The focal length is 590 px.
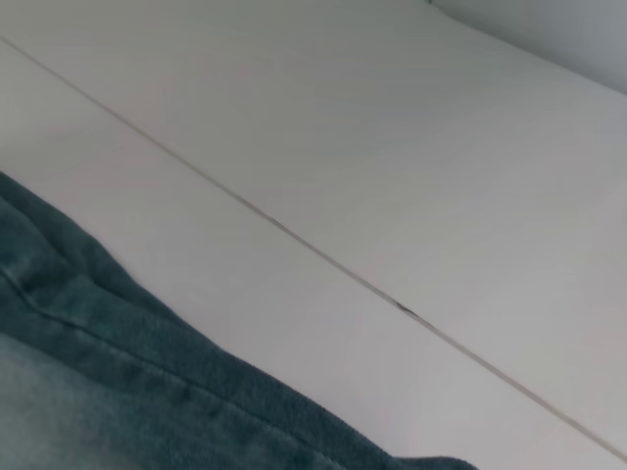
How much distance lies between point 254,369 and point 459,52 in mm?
492

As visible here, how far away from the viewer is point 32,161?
41.9cm

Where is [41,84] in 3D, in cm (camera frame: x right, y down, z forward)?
(-23.4, -12.8, 50.5)

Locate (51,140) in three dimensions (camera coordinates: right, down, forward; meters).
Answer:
(-0.199, -0.071, 0.443)

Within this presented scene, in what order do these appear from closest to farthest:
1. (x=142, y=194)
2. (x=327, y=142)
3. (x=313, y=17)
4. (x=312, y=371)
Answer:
1. (x=312, y=371)
2. (x=142, y=194)
3. (x=327, y=142)
4. (x=313, y=17)

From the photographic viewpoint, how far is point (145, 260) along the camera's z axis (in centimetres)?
36.4

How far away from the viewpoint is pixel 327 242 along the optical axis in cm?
41.1

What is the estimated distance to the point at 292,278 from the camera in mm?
377

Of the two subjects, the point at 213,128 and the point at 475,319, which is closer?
the point at 475,319

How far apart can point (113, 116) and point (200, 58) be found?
0.15m

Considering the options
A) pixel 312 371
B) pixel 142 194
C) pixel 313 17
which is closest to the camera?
pixel 312 371

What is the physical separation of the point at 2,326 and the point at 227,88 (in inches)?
12.84

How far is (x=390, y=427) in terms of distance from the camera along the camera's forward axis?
12.05 inches

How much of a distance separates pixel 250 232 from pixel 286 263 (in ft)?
0.12

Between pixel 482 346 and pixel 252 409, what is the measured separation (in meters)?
0.15

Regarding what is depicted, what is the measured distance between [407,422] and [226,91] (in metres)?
0.37

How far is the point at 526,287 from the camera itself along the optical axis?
16.36 inches

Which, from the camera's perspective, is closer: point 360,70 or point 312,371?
point 312,371

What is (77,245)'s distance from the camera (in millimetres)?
363

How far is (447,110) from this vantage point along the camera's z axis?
1.952 feet

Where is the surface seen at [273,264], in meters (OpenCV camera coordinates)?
(-0.030, 0.018, 0.383)

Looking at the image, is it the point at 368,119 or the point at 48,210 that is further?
the point at 368,119

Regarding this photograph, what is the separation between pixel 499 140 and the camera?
1.880 feet
